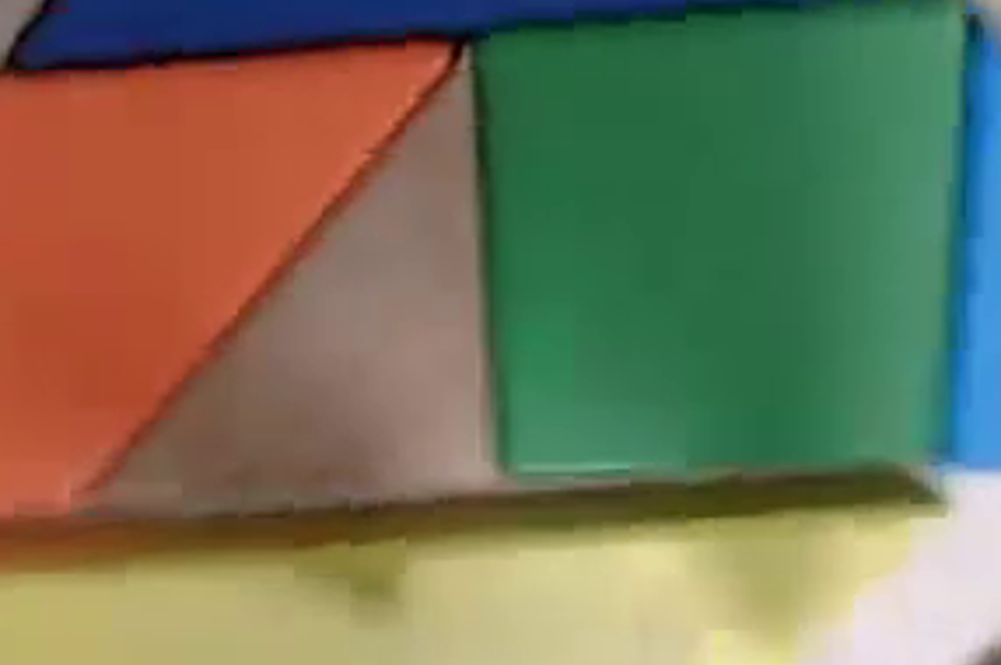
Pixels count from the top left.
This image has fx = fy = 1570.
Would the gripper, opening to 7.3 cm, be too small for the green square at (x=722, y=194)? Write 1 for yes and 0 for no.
0
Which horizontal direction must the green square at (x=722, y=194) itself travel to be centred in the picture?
Left
